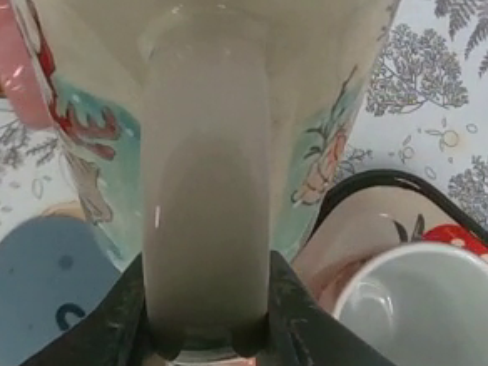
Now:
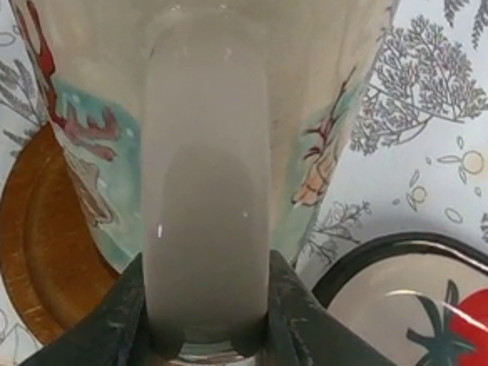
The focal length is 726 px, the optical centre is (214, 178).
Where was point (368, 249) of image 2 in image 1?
[363, 178]
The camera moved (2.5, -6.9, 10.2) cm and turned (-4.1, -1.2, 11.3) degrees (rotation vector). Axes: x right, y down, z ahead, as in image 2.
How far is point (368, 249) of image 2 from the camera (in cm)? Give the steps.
Match in image 1: (363, 178)
Lens distortion: small
With the camera's turn undone = (363, 178) rotated by (4.1, 1.2, -11.3) degrees = (371, 95)
Parallax in y = 95 - 249 = -154 px
Pixels from centre = 95 - 178 = -83 px
Depth = (focal length * move down - pixels from centre * move ahead) / parallax = (726 * (-6.9) - (-83) * 10.2) / (-154) = (-5009.4 - (-846.6)) / (-154) = -4162.8 / (-154) = 27.0 cm
